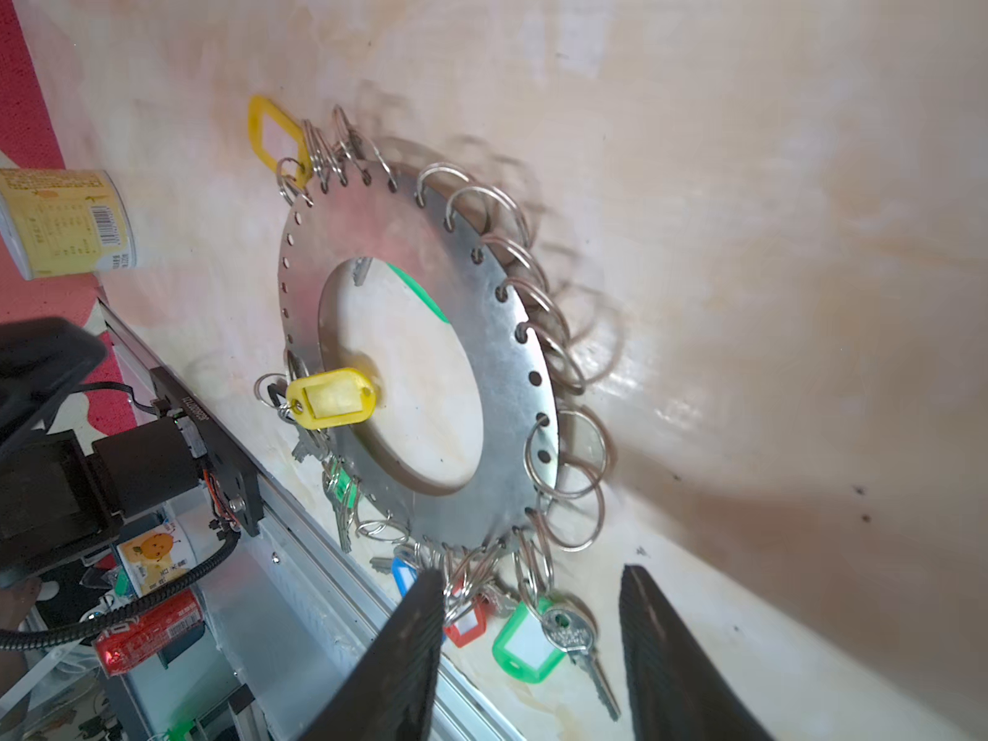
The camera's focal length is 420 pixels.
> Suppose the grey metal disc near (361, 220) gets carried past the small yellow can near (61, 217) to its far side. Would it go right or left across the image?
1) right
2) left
2)
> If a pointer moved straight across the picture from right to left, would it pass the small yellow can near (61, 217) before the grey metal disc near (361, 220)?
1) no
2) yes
1)
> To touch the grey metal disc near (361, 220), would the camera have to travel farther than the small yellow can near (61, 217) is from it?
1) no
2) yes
1)
